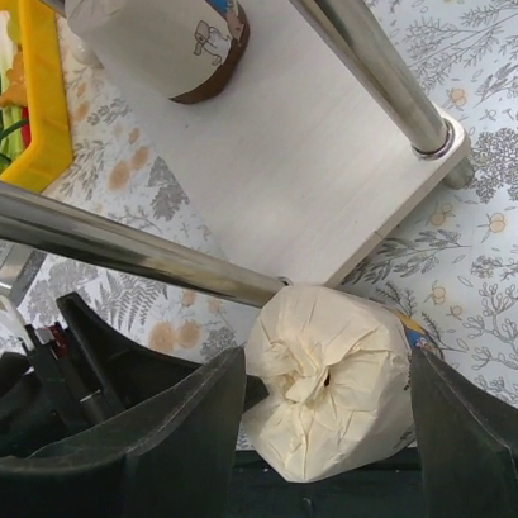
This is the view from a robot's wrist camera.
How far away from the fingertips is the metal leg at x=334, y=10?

The Euclidean distance from the gripper fingertips to the metal leg at x=334, y=10 is 6.2 in.

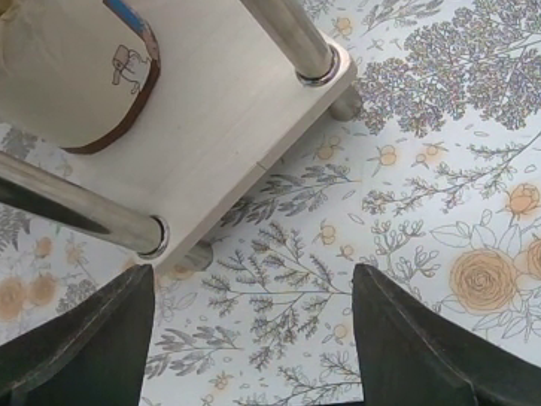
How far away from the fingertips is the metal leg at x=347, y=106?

The Euclidean distance from the gripper fingertips to the metal leg at x=347, y=106 is 11.5 in.

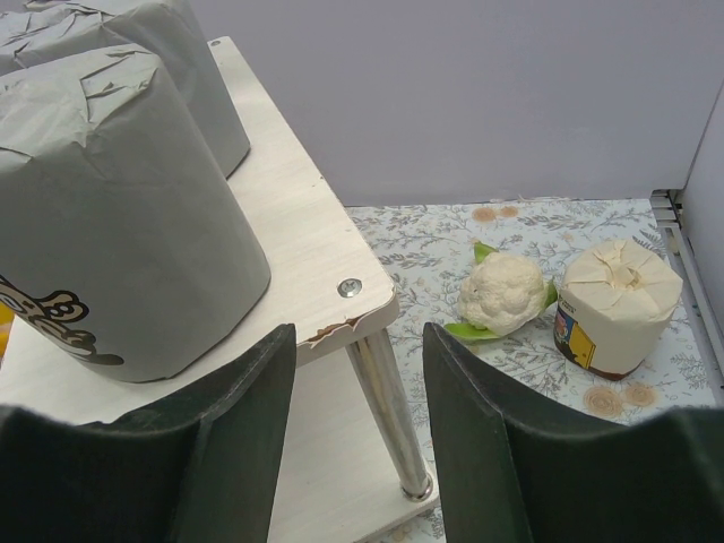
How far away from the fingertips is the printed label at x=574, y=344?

The Euclidean distance from the gripper fingertips to the printed label at x=574, y=344 is 17.3 in.

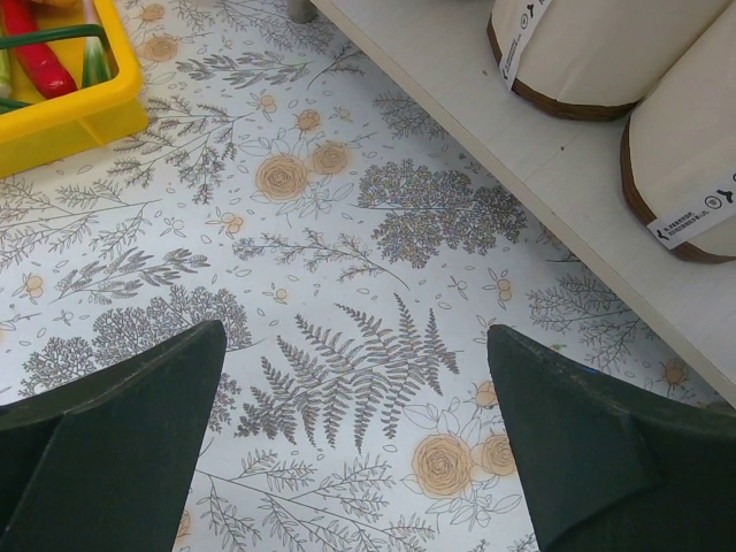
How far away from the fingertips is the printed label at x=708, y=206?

The Euclidean distance from the gripper fingertips to the printed label at x=708, y=206 is 8.2 in.

